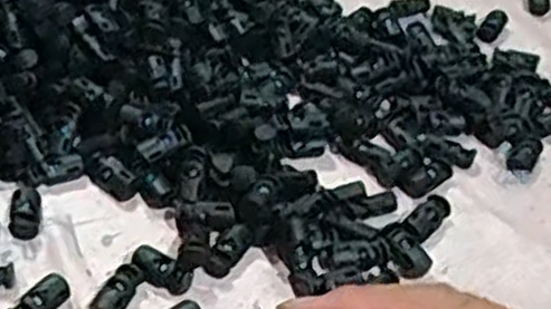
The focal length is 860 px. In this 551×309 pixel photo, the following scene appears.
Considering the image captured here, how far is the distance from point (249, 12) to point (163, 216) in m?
0.154

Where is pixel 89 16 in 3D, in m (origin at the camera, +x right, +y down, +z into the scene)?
(-0.096, -0.071, 0.440)

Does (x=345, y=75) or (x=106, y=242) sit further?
(x=345, y=75)

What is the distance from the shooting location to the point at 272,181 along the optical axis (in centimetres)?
40.6

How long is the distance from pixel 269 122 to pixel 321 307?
20.4cm

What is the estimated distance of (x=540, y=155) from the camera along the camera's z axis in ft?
1.553

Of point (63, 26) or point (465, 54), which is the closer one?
point (63, 26)

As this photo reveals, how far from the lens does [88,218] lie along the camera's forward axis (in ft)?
1.295

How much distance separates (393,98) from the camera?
1.576 ft

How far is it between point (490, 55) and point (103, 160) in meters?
0.249

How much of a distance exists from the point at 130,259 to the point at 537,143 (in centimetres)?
23.4

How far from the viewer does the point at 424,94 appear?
0.481 meters

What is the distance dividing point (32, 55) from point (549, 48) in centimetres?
31.8

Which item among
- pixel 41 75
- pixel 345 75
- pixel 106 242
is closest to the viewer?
pixel 106 242

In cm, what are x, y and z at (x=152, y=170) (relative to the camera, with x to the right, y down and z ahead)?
(-5.9, 0.7, 40.9)

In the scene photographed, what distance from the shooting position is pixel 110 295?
0.349m

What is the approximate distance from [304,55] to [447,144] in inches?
3.75

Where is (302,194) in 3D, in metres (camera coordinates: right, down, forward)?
(0.012, 0.019, 0.405)

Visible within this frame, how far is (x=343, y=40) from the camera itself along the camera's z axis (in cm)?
50.6

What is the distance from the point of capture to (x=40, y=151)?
1.340 feet

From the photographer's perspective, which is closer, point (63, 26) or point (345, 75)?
point (63, 26)

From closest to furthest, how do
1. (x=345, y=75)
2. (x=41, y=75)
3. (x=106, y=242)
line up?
(x=106, y=242) < (x=41, y=75) < (x=345, y=75)

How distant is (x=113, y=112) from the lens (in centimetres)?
42.0
